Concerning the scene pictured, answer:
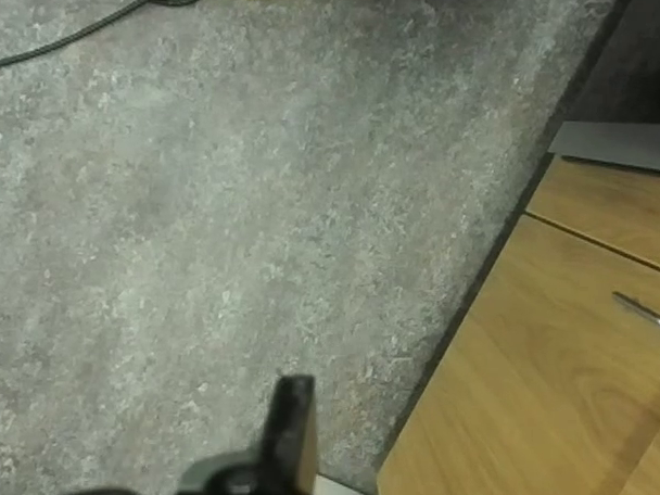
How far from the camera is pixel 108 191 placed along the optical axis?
121.5 cm

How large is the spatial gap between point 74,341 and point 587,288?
803 mm

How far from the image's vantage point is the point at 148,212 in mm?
1221

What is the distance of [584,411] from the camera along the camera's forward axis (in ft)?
2.274

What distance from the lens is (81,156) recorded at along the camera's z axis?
1206mm

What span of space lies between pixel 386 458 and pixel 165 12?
721 mm

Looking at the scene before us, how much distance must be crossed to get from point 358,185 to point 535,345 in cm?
45.3

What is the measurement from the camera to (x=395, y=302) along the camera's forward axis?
124.6 cm

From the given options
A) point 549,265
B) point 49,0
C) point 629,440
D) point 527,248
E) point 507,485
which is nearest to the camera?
point 629,440

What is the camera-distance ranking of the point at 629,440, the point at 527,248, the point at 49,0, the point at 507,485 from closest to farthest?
the point at 629,440, the point at 507,485, the point at 527,248, the point at 49,0

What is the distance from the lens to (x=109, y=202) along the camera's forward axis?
3.998 feet

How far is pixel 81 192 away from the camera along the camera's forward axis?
121.6 cm

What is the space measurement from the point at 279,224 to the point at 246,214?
0.168 ft

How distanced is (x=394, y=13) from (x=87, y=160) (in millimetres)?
500

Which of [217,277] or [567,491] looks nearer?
[567,491]

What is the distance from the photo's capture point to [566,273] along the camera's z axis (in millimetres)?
874

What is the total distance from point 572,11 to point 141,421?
0.913 metres

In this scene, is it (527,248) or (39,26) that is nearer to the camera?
(527,248)

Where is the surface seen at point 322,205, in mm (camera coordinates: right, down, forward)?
(-10, -63, 1224)

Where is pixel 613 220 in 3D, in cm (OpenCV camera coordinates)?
(29.8, -2.8, 82.4)

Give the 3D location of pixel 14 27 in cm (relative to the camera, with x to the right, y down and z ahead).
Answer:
(-44.3, -30.8, 117.2)

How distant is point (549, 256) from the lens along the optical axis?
37.26 inches

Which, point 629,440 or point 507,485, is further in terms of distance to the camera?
point 507,485
